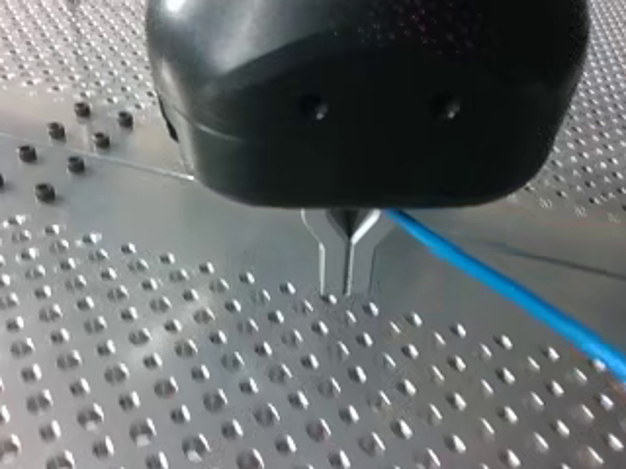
- How far does pixel (564, 147) sit from the counter seen at (124, 372)?
- 33.7 centimetres.
- Depth of pixel (564, 147) from the viewer?
- 42.4 centimetres.
- Which is closer to the camera if you compare the counter seen at (124, 372) and pixel (380, 272)?
- The counter seen at (124, 372).
- which is nearer, pixel (435, 270) or pixel (2, 401)
- Pixel (2, 401).
- What is the distance between the camera and pixel (137, 298)?
- 26.3 centimetres.
